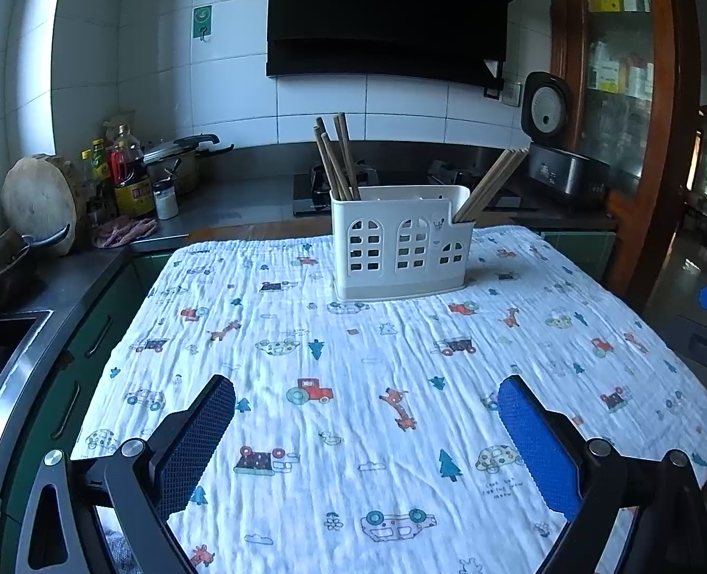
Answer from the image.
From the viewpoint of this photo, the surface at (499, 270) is 0.530 meters away.
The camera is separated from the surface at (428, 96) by 1.102 meters.
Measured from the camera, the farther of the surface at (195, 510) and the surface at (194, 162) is the surface at (194, 162).
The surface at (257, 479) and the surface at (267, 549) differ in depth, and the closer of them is the surface at (267, 549).
